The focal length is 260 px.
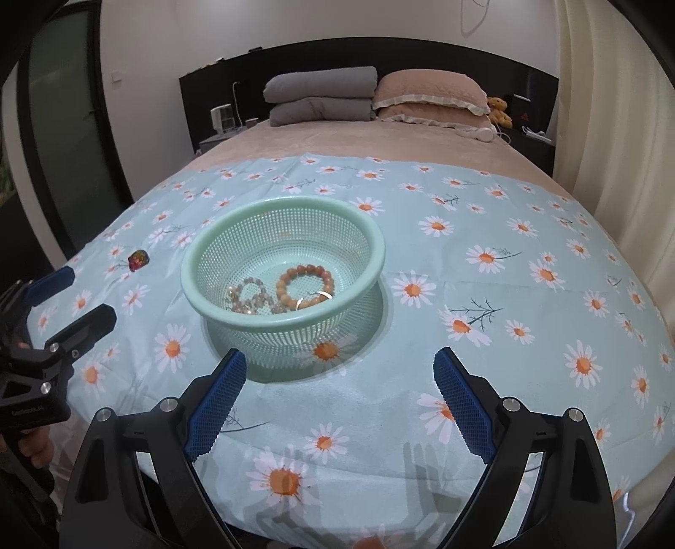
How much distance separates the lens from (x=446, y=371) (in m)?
0.099

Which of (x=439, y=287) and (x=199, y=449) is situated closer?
(x=199, y=449)

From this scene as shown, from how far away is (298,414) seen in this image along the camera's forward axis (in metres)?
0.203

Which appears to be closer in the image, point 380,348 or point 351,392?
point 351,392

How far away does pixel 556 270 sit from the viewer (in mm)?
297

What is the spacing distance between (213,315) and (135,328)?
197 millimetres

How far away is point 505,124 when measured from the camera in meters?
1.179

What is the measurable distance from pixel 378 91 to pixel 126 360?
5.115 feet

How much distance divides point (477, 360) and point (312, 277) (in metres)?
0.215

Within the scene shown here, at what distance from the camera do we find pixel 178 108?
1.583 meters

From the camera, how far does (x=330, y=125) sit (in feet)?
3.725

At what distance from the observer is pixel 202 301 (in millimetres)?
194

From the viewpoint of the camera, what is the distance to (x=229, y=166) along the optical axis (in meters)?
0.733

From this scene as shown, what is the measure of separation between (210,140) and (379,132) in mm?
1272

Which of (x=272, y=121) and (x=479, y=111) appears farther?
(x=272, y=121)

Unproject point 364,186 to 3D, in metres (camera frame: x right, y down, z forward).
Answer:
(0.056, -0.191, 0.505)

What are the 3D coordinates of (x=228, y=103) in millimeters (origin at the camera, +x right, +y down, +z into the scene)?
(-873, -1421, 1596)
